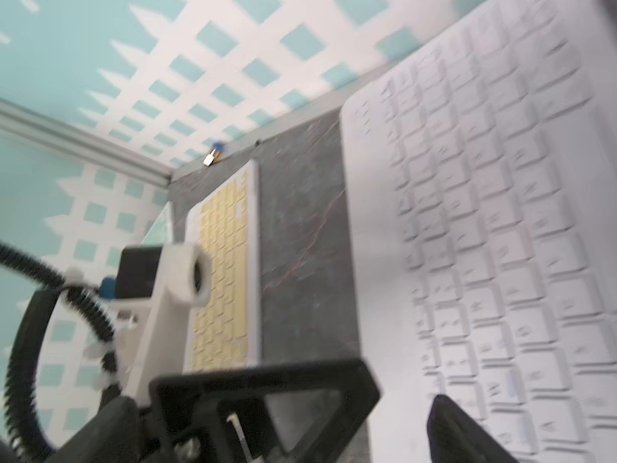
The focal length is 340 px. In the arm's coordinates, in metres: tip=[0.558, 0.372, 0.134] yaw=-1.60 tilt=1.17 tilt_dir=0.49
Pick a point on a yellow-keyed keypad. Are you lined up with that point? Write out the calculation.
Yellow-keyed keypad: at (221, 339)
Spot straight below the gripper: (467, 422)
Gap right in the image ≈ -0.218 m
Gap up in the image ≈ 0.063 m
Image right, in the arm's axes = (cos(yaw), sin(yaw)) = (cos(-1.60), sin(-1.60)) = (-0.029, -1.000)
Image up, in the arm's axes = (-sin(yaw), cos(yaw)) = (1.000, -0.029)
Move = gap right * image right + gap up * image up = -0.218 * (-0.029, -1.000) + 0.063 * (1.000, -0.029) = (0.069, 0.216) m
New position = tip + move = (0.558, 0.372) + (0.069, 0.216) = (0.627, 0.588) m
Length of the move = sqrt(0.069^2 + 0.216^2) = 0.227 m
Lined up (within 0.02 m)? 0.227 >= 0.02, so no
